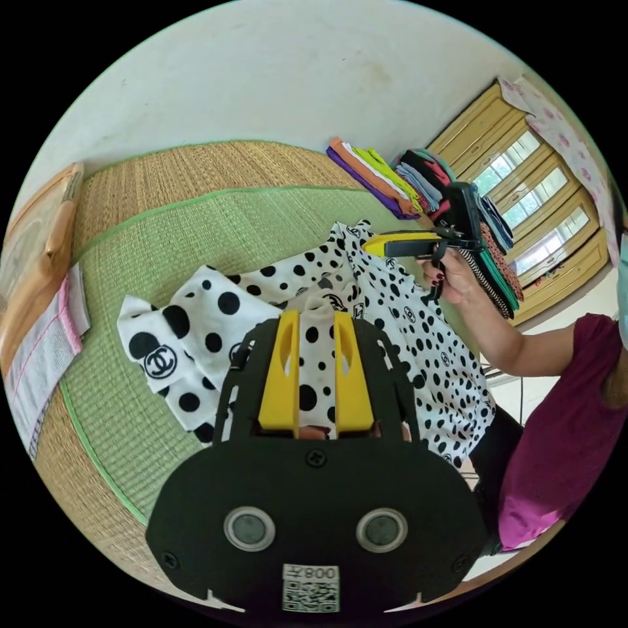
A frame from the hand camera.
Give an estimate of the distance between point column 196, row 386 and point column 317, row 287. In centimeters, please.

21.4 cm

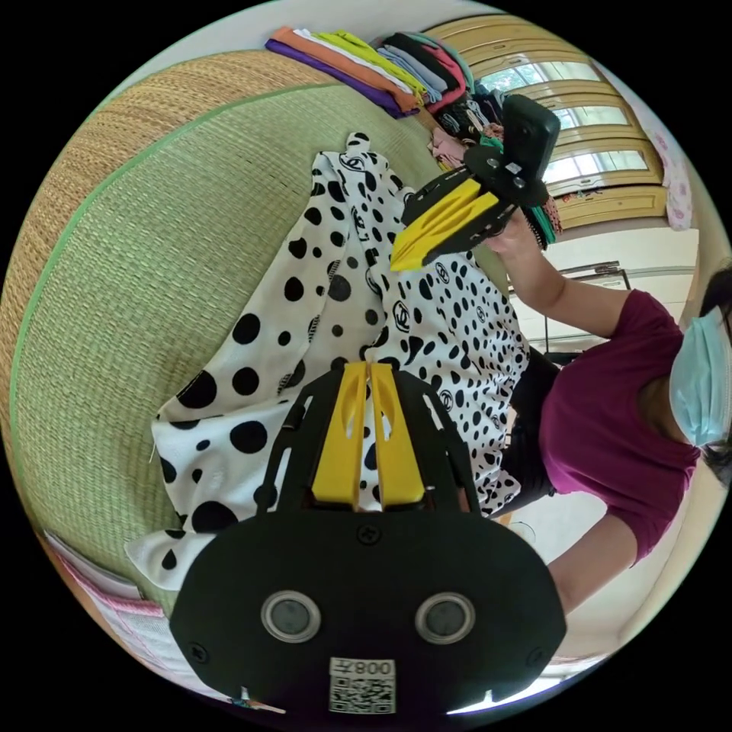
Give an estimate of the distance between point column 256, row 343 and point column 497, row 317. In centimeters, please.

53.4 cm

